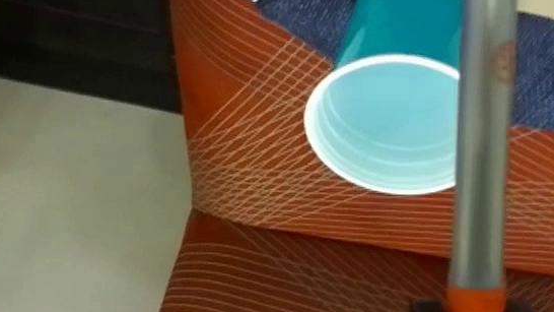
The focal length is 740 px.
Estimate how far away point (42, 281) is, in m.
1.194
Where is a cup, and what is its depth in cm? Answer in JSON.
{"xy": [402, 12], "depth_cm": 37.7}
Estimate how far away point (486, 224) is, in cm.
15.8
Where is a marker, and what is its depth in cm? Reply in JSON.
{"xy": [483, 114], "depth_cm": 15.5}
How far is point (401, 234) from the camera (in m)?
1.054
